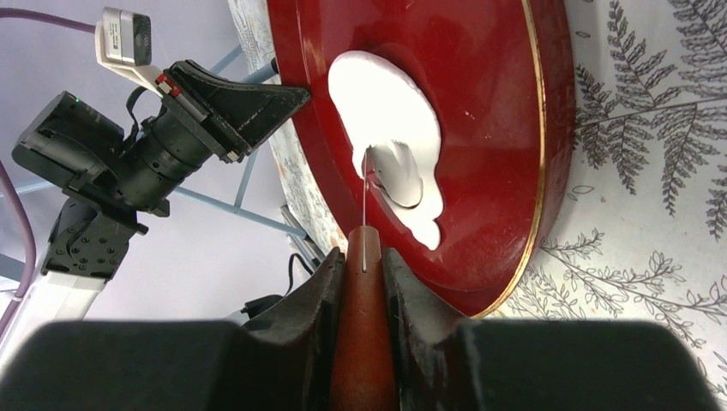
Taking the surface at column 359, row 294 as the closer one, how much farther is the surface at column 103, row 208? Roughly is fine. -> 226 mm
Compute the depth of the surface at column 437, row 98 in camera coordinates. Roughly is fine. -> 197 mm
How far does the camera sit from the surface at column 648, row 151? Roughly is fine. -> 118 mm
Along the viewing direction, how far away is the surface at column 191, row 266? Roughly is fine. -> 801 mm
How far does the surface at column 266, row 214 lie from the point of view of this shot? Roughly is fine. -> 843 mm
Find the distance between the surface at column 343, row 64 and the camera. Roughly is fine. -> 234 mm
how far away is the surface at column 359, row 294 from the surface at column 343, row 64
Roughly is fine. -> 169 mm
